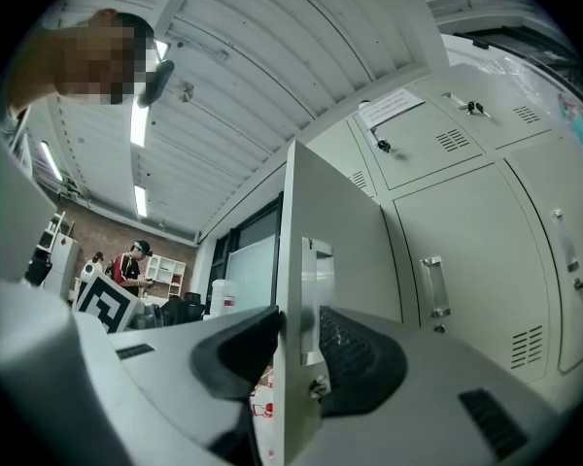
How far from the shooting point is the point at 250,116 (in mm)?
1377

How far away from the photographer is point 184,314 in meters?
1.770

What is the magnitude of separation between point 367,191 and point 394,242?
5.97 inches

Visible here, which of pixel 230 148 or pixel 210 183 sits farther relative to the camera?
pixel 210 183

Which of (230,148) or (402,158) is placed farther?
(230,148)

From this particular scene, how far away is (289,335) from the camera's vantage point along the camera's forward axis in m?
0.099

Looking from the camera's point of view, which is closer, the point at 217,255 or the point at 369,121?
the point at 369,121

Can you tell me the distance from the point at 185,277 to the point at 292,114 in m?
4.682

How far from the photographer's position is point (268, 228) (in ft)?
7.534

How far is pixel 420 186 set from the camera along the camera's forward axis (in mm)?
248

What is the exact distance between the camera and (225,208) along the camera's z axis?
2.811 m

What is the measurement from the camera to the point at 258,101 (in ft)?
4.007

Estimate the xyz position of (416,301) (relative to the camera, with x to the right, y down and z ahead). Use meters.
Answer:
(0.222, 0.123, 0.200)

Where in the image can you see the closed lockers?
[467, 253]

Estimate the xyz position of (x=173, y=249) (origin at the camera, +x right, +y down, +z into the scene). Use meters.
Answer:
(-3.511, 0.509, 3.699)

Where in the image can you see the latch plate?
(312, 282)

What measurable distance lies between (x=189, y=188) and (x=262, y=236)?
5.670 ft

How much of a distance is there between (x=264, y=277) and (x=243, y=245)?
1130mm

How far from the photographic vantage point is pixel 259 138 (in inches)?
64.46
